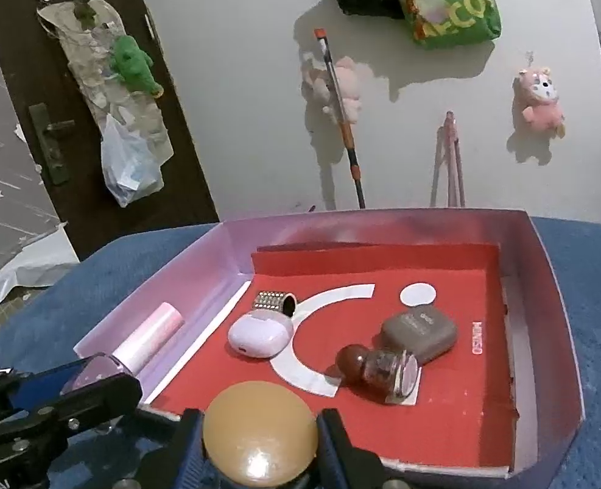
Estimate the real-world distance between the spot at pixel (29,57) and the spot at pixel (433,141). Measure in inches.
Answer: 54.2
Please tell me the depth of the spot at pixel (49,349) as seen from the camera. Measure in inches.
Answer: 15.2
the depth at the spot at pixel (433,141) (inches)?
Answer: 52.2
